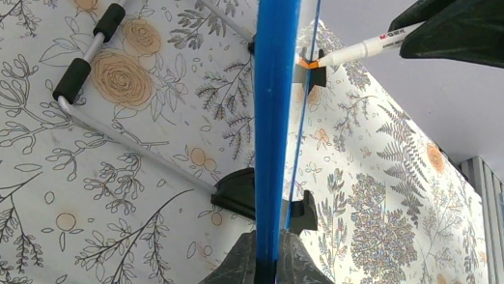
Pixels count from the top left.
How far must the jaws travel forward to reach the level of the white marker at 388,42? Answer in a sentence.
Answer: In the gripper's forward direction, the gap from the tips to the white marker at 388,42 measures 140mm.
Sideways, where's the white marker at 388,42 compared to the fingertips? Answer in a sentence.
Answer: Seen from the wrist camera, the white marker at 388,42 is offset from the fingertips by 66mm right.
